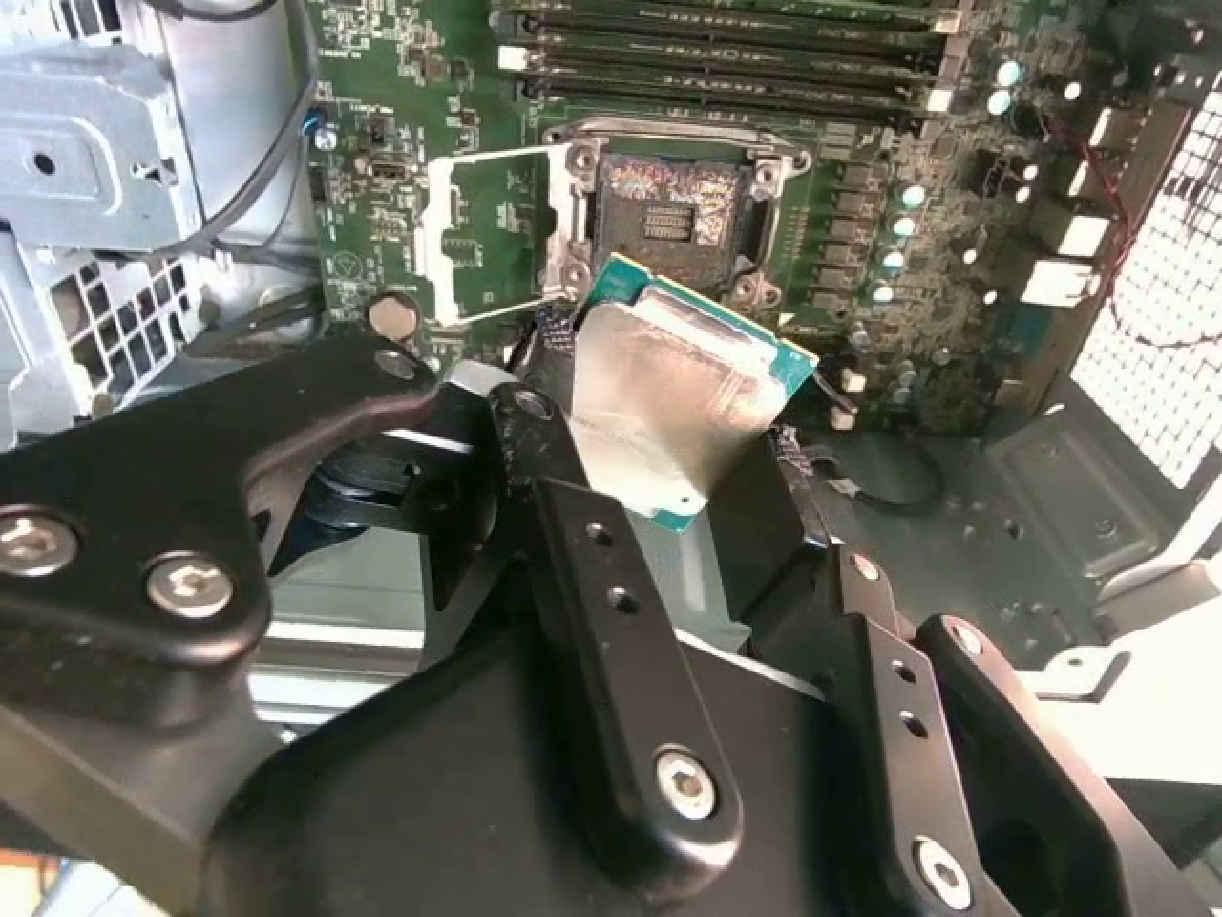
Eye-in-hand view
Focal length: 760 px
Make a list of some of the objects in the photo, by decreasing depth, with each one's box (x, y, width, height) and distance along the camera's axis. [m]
black cable: [181, 285, 144, 74], 0.345 m
black cable: [804, 437, 143, 79], 0.341 m
black cable: [214, 132, 107, 145], 0.330 m
green motherboard: [309, 0, 785, 434], 0.288 m
red wire: [1048, 124, 174, 226], 0.268 m
black cable: [147, 0, 172, 258], 0.249 m

